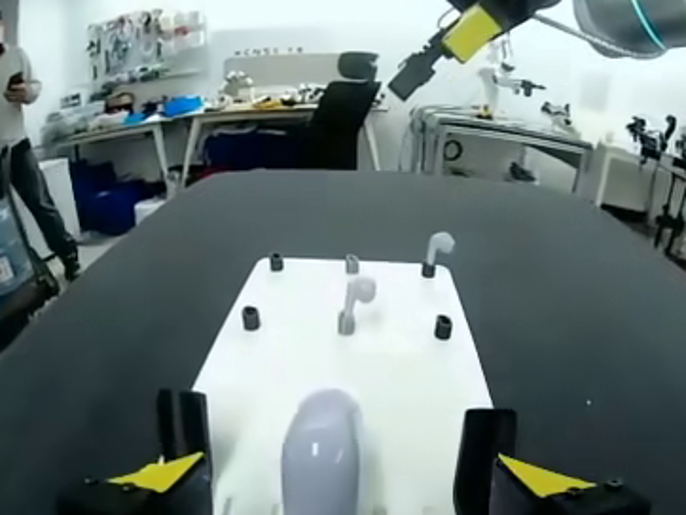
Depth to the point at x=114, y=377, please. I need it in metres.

0.21m

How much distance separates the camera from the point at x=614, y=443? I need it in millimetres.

164mm

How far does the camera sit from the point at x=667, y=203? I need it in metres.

2.15m

